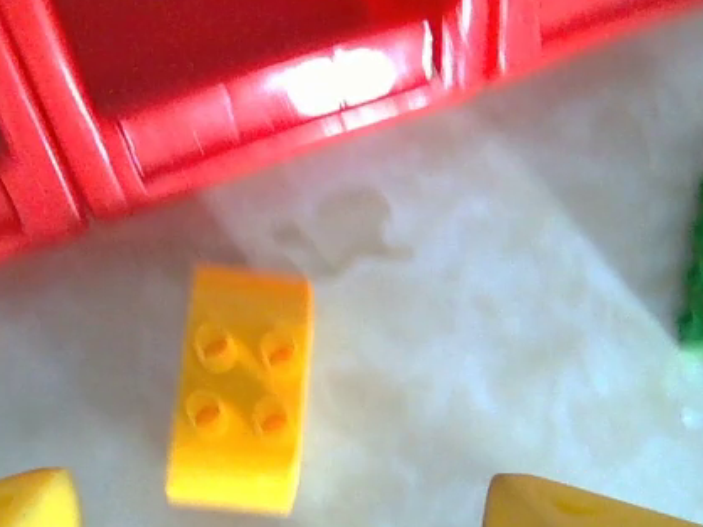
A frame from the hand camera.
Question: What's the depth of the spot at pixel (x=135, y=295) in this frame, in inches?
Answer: 8

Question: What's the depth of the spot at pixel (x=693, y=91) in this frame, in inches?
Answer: 10

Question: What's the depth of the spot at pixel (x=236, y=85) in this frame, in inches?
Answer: 7

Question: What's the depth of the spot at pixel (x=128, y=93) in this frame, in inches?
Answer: 8

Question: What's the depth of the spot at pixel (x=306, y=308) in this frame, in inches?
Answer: 7

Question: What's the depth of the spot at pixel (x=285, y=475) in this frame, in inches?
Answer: 6

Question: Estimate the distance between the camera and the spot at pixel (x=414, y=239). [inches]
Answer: 9

